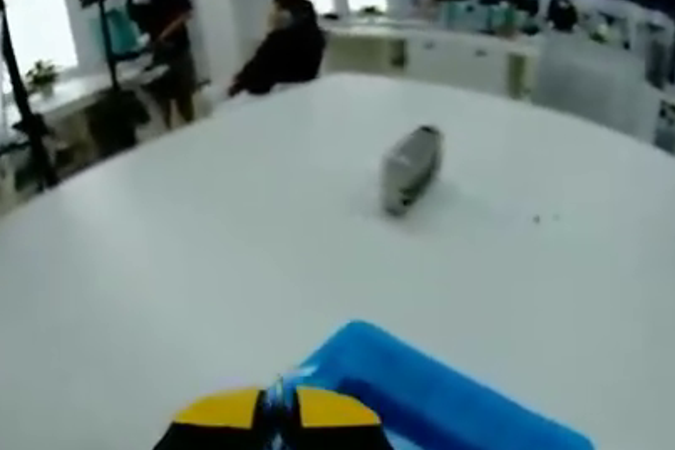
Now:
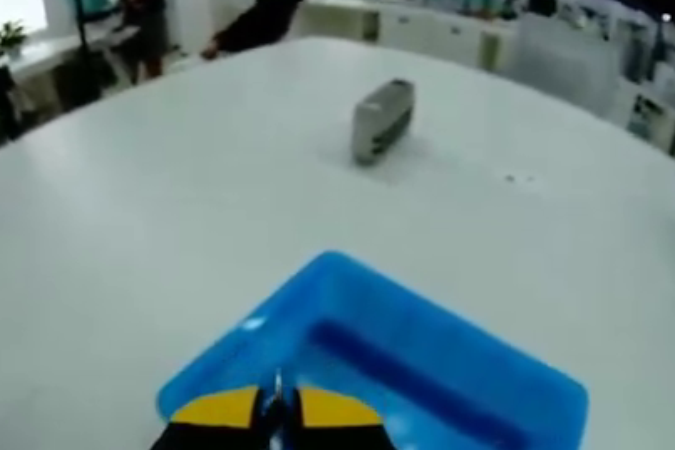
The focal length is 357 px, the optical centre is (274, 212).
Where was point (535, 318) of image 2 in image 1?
[556, 367]
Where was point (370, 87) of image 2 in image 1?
[398, 135]
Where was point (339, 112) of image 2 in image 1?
[367, 159]
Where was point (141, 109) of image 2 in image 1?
[171, 161]
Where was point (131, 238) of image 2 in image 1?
[169, 298]
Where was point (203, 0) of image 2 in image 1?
[229, 35]
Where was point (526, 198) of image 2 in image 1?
[553, 239]
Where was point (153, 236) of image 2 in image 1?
[190, 296]
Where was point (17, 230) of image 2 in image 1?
[57, 284]
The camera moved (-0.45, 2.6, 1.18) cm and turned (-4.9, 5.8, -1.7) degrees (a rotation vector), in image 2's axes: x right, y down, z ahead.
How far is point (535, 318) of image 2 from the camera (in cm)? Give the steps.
In image 1: (556, 367)
Lens distortion: too large to triangulate
Depth by eye ≈ 20.0 cm
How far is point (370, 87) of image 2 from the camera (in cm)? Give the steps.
In image 1: (398, 135)
Lens distortion: too large to triangulate
Depth by eye ≈ 58.0 cm
